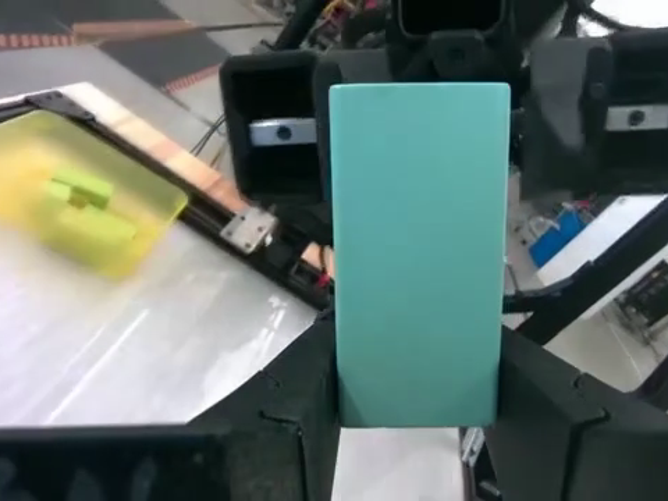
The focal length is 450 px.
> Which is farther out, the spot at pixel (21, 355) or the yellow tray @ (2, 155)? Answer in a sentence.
I think the yellow tray @ (2, 155).
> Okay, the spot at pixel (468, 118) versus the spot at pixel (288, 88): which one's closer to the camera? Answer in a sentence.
It's the spot at pixel (468, 118).
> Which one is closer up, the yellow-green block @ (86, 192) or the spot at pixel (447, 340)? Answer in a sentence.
The closer one is the spot at pixel (447, 340).
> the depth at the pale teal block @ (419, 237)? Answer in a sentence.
Its depth is about 0.075m.
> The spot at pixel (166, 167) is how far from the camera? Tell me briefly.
0.678m, roughly.
